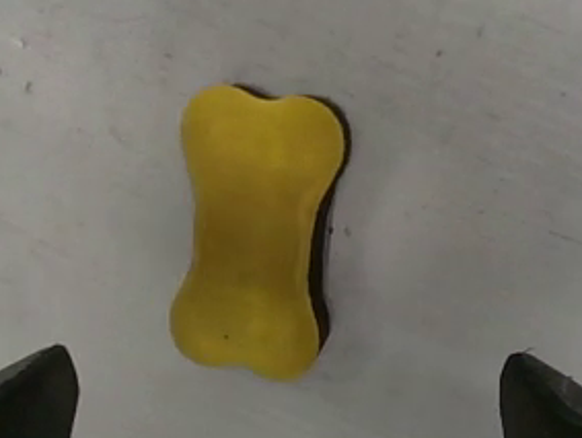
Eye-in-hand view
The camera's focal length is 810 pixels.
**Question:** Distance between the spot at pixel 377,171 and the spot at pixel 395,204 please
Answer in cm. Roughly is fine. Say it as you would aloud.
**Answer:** one centimetre

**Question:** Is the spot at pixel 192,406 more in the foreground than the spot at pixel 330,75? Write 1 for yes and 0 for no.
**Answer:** 0

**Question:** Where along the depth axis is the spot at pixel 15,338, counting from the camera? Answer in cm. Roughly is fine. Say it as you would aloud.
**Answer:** twenty-five centimetres

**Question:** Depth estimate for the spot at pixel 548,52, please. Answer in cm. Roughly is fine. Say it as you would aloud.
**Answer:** nineteen centimetres

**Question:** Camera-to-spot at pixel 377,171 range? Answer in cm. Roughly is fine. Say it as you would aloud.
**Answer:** twenty centimetres

